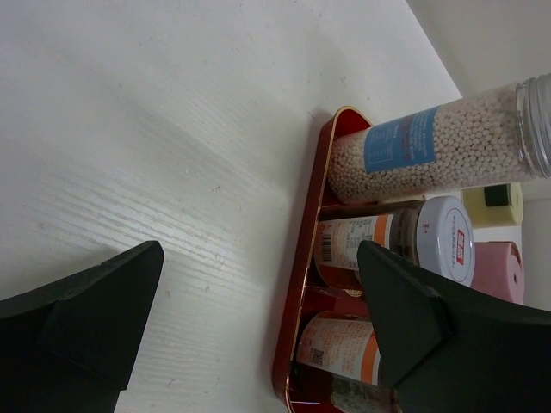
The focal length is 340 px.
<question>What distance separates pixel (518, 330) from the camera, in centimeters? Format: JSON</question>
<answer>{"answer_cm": 5.1}</answer>
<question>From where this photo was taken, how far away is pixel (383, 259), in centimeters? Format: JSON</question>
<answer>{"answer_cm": 11.6}</answer>
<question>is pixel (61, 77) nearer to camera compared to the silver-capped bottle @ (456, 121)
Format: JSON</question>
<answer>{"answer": true}</answer>
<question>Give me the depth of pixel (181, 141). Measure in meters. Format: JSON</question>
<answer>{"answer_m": 0.194}</answer>
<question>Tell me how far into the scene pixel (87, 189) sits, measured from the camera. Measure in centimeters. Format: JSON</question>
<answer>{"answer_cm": 15.8}</answer>
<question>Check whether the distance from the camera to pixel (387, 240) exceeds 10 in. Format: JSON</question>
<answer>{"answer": false}</answer>
